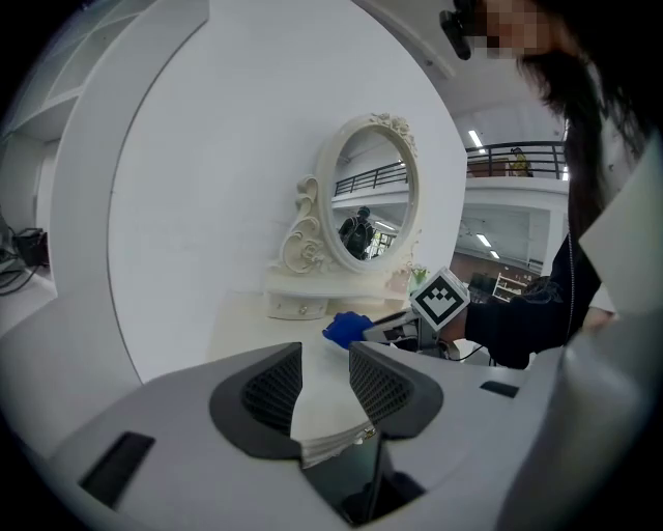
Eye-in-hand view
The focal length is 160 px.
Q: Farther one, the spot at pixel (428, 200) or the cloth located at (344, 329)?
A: the spot at pixel (428, 200)
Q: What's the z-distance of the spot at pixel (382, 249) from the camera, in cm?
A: about 71.1 cm
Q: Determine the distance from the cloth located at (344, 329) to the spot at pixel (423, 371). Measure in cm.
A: about 24.7 cm
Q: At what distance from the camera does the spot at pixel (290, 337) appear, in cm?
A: about 35.2 cm
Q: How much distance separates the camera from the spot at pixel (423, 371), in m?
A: about 0.062 m
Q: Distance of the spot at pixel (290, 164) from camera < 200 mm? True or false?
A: false
